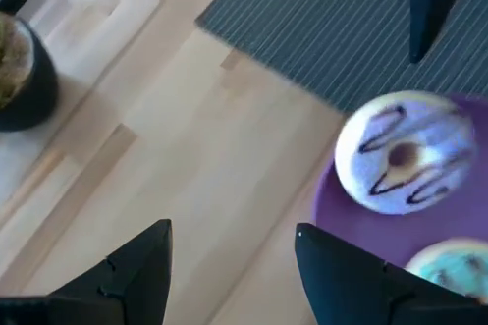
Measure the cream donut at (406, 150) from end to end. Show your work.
Real size ~ 8.8 cm
Endpoints: (337, 168), (472, 135)
Size in pixels = sqrt((472 - 337)**2 + (168 - 135)**2) = 139 px
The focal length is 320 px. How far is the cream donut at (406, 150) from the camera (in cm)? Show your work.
Distance from the camera = focal length * real size / size in pixels = 320 * 8.8 / 139 = 20.3 cm
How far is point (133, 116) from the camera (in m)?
0.294
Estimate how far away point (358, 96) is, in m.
0.272
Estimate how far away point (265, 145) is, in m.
0.273
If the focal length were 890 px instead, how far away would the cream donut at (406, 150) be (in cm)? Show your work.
Distance from the camera = focal length * real size / size in pixels = 890 * 8.8 / 139 = 56.3 cm
